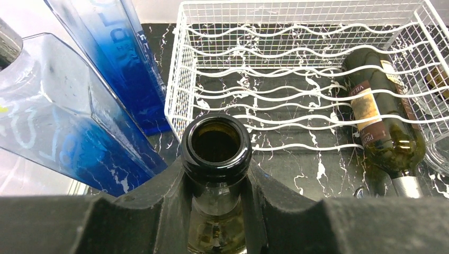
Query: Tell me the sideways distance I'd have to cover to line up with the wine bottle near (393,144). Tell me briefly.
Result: Roughly 0.247 m to the right.
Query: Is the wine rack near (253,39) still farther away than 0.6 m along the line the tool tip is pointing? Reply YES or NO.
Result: NO
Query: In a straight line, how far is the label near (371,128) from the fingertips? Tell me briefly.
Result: 0.297 m away.
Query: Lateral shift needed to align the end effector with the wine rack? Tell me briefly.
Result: Should be 0.077 m to the right.
